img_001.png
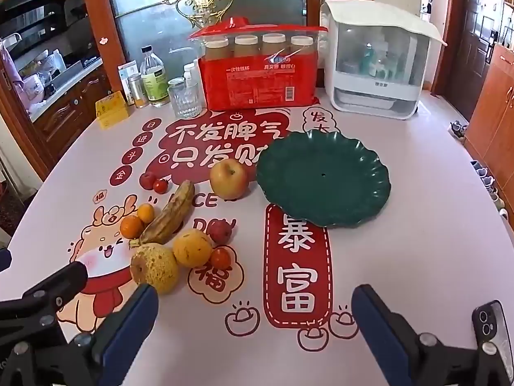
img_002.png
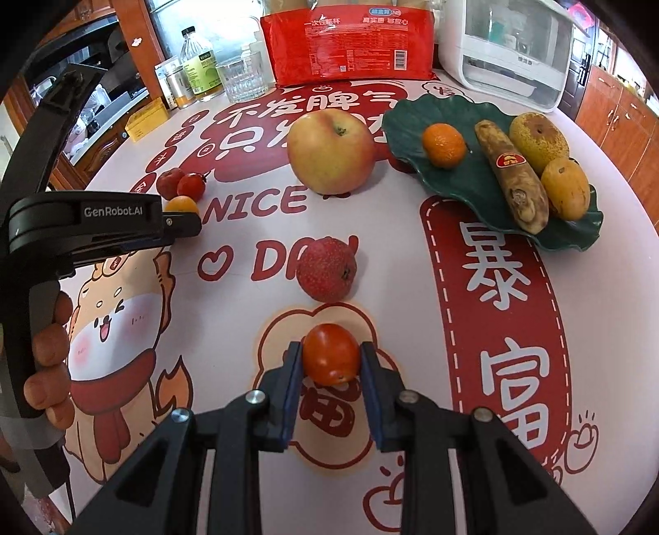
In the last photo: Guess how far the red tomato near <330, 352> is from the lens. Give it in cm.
11.0
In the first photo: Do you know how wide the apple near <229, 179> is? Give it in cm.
6.4
